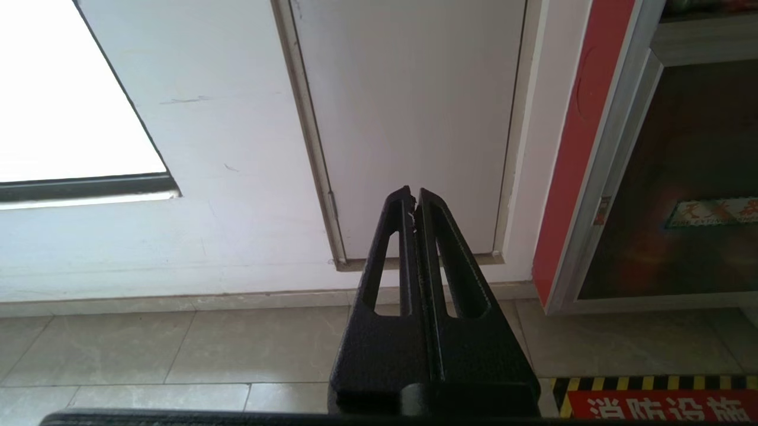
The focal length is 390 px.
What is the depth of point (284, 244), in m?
1.21
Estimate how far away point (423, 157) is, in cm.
102.6
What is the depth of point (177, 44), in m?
0.83
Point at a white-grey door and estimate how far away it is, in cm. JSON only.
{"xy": [415, 118], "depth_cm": 95.7}
